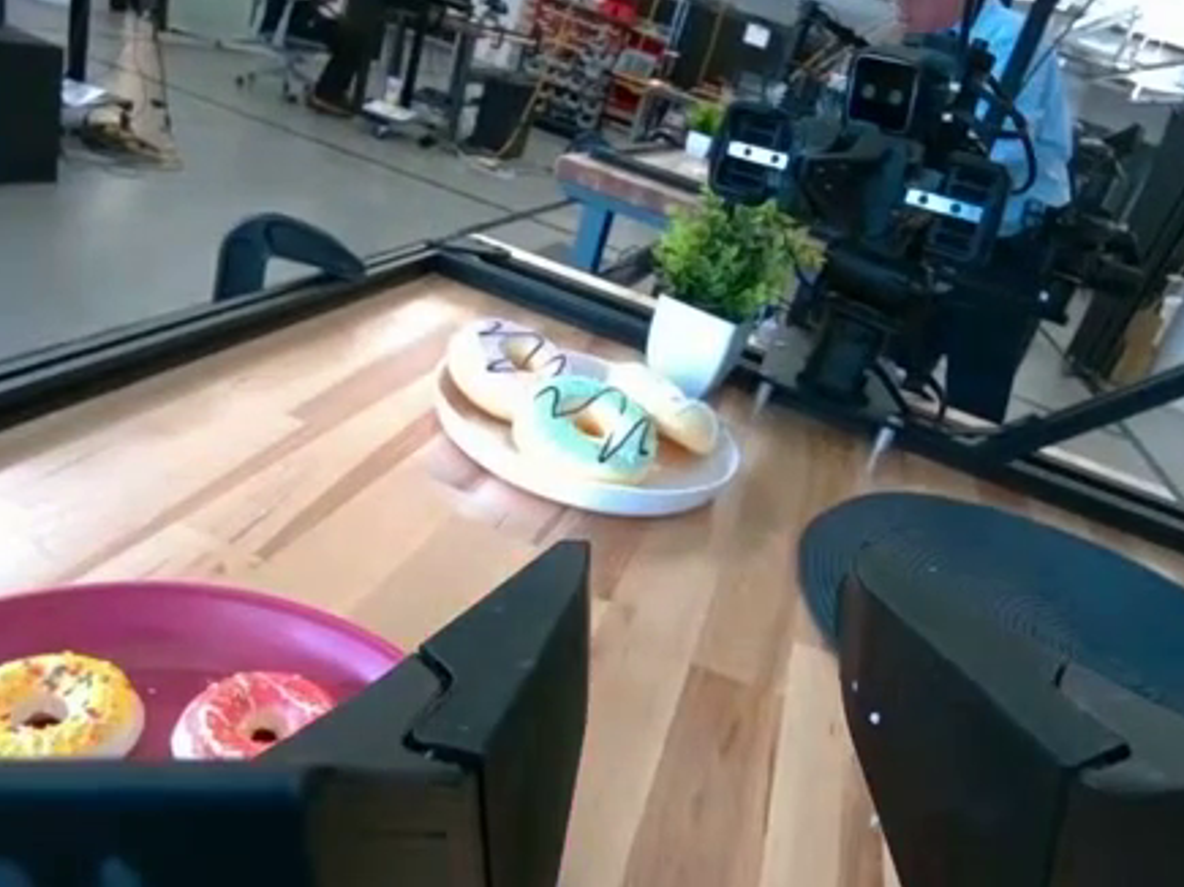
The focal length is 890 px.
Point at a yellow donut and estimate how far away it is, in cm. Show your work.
Position in the image: (687, 420)
Edges: (608, 370), (718, 441)
Size in the image = sqrt((718 - 608)**2 + (441 - 370)**2) = 131 px
True size ~ 8.3 cm
Depth = focal length * true size / size in the image = 890 * 8.3 / 131 = 56.4 cm
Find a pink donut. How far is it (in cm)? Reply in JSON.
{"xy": [251, 706], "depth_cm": 27.2}
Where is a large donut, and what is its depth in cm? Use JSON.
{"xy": [53, 706], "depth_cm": 24.9}
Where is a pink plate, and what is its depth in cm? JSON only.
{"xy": [186, 632], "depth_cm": 29.8}
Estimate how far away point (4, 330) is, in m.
2.301
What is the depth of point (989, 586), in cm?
54.3
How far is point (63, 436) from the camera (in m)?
0.401
